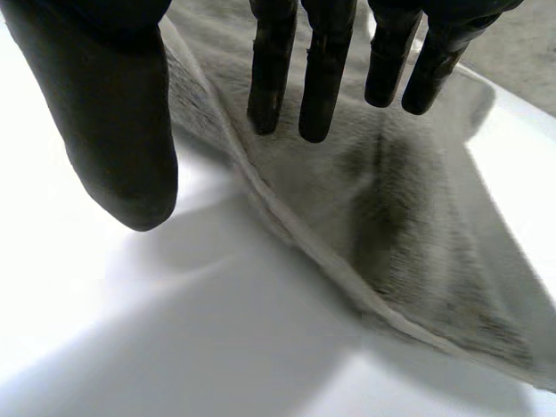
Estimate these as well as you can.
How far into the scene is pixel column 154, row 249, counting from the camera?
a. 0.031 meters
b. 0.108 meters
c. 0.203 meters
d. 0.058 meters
c.
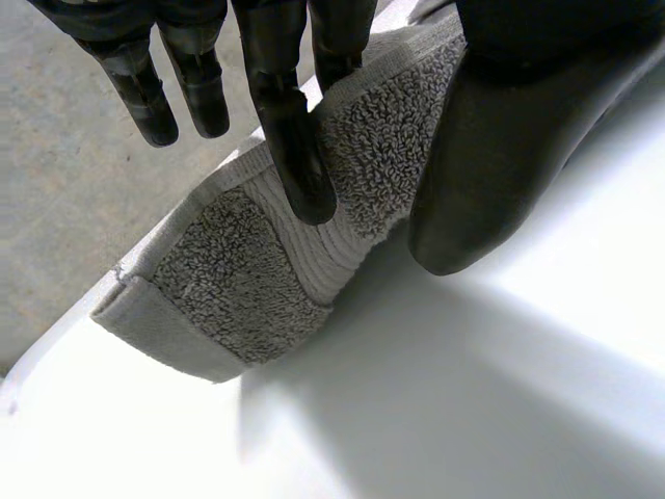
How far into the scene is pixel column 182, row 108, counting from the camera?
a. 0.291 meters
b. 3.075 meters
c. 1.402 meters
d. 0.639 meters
d.
